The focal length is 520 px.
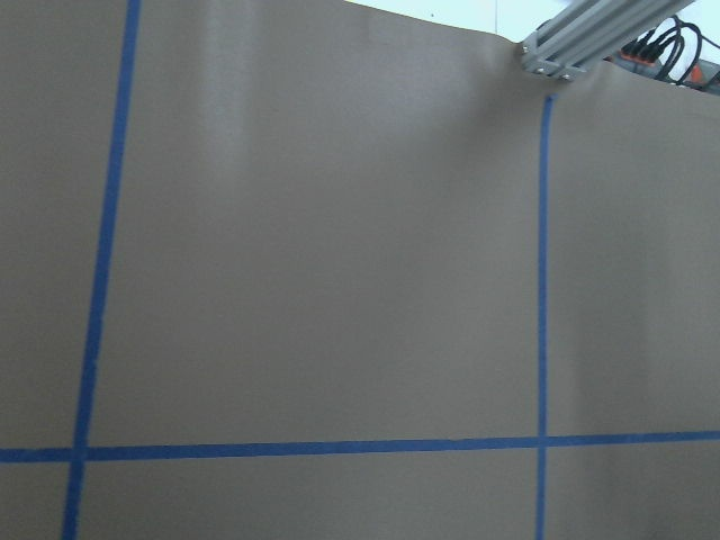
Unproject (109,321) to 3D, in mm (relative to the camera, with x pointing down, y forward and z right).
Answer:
(36, 392, -188)

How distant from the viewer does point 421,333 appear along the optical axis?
18.67 inches

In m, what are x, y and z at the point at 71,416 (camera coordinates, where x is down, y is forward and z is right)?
(0.104, 0.378, -0.209)

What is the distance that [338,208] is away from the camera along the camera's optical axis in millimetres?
460

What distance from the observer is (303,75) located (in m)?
0.462

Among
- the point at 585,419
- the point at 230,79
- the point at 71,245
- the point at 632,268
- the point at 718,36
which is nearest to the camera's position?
the point at 71,245

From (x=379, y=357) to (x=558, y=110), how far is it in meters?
0.325

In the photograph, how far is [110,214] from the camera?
0.400m

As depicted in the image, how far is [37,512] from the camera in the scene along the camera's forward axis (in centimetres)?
36.5

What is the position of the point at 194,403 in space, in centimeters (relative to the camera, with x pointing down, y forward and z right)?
(10.1, 40.6, -12.9)

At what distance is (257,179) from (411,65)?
189 mm

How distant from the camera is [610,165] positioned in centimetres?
56.7

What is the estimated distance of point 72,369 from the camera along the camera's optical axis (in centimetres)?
38.1

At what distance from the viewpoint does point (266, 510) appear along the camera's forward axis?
41.5 centimetres

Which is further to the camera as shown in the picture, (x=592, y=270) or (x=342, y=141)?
(x=592, y=270)

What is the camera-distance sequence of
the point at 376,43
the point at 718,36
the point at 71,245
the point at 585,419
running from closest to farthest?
the point at 71,245, the point at 376,43, the point at 585,419, the point at 718,36

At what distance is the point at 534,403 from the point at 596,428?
0.259ft

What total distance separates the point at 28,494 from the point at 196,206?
23.9 centimetres

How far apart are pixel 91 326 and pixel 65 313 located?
0.066ft

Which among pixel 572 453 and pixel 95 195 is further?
pixel 572 453

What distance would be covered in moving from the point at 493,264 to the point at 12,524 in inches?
17.20

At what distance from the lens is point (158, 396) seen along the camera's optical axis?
39.8 centimetres

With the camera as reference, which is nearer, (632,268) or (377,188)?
(377,188)
